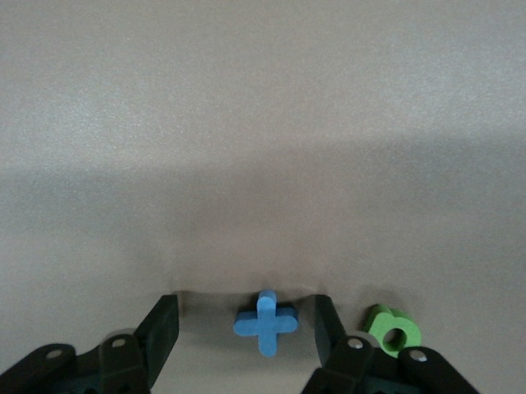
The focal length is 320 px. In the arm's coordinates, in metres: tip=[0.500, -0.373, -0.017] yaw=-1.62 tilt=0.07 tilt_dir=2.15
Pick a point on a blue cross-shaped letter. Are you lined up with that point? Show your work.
Blue cross-shaped letter: at (265, 322)
Where the gripper would land: (245, 320)
Gap right in the picture: about 0.012 m
Gap up in the picture: about 0.008 m
Picture right, in the arm's axes = (cos(yaw), sin(yaw)) = (cos(-1.62), sin(-1.62)) = (-0.049, -0.999)
Picture up, in the arm's axes = (-sin(yaw), cos(yaw)) = (0.999, -0.049)
Move = gap right * picture right + gap up * picture up = 0.012 * (-0.049, -0.999) + 0.008 * (0.999, -0.049) = (0.007, -0.012) m
Goal = tip + move = (0.500, -0.373) + (0.007, -0.012) = (0.507, -0.385) m
Length of the move = sqrt(0.007^2 + (-0.012)^2) = 0.014 m
Lined up (within 0.02 m)? 0.014 < 0.02, so yes
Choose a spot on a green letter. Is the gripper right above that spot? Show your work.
Green letter: at (393, 332)
Where the gripper would land: (245, 320)
Gap right in the picture: about 0.072 m
Gap up in the picture: about 0.001 m
Picture right, in the arm's axes = (cos(yaw), sin(yaw)) = (cos(-1.62), sin(-1.62)) = (-0.049, -0.999)
Picture up, in the arm's axes = (-sin(yaw), cos(yaw)) = (0.999, -0.049)
Move = gap right * picture right + gap up * picture up = 0.072 * (-0.049, -0.999) + 0.001 * (0.999, -0.049) = (-0.003, -0.072) m
Goal = tip + move = (0.500, -0.373) + (-0.003, -0.072) = (0.497, -0.445) m
Length of the move = sqrt((-0.003)^2 + (-0.072)^2) = 0.072 m
Lined up (within 0.02 m)? 0.072 >= 0.02, so no
